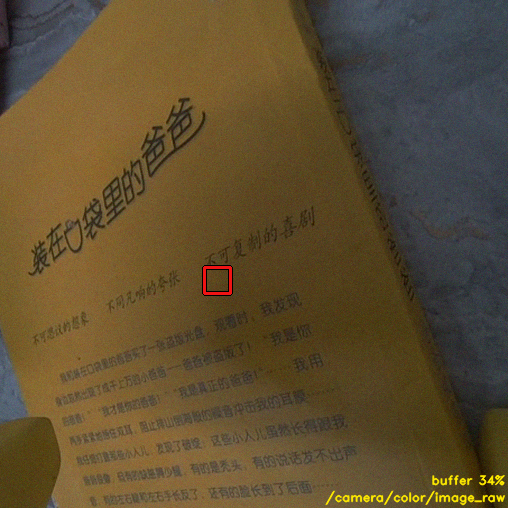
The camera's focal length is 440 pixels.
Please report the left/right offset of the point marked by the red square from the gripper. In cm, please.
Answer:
1.2 to the left
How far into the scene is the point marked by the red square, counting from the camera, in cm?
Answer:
10.7
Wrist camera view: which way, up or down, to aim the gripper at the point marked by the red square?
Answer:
up
